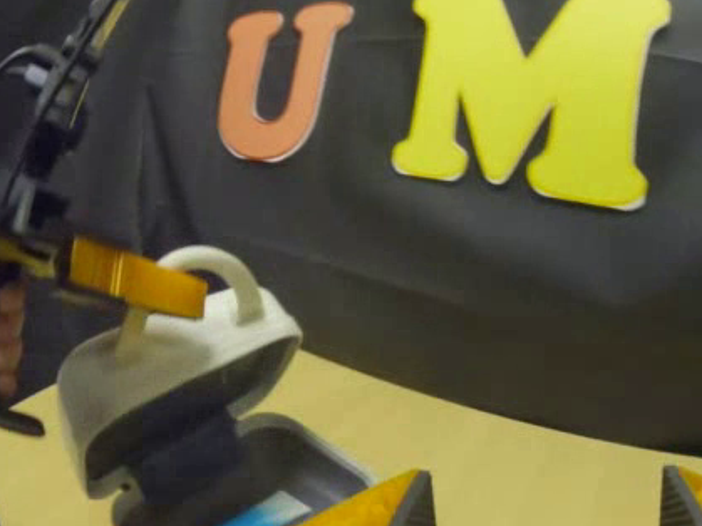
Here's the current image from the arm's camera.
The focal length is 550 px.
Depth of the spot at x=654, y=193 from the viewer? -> It's roughly 54.3 cm from the lens.
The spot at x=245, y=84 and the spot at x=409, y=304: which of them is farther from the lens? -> the spot at x=245, y=84
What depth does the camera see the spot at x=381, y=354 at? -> The spot at x=381, y=354 sits about 83.7 cm away.
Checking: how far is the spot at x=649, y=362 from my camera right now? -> It's roughly 58.7 cm from the lens.
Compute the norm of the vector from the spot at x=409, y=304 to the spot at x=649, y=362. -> Approximately 35.7 cm.
